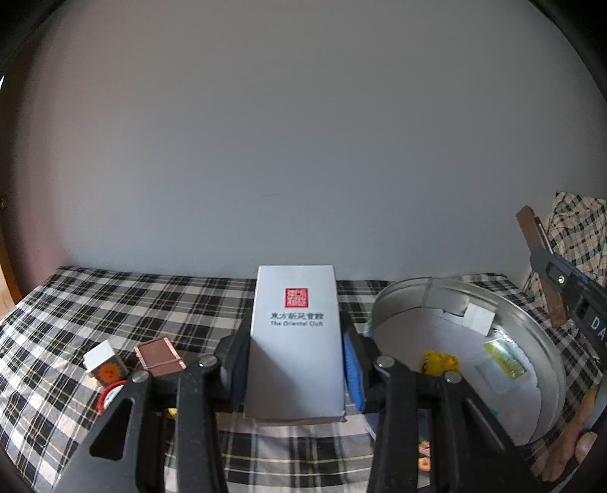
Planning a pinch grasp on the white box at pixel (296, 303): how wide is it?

Approximately 3.9 cm

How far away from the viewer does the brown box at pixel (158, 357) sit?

Approximately 19.2 cm

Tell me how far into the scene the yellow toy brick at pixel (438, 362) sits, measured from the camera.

Approximately 17.1 cm

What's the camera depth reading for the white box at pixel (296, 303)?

Approximately 10.6 cm

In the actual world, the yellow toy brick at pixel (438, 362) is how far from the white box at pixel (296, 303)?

Approximately 16.5 cm

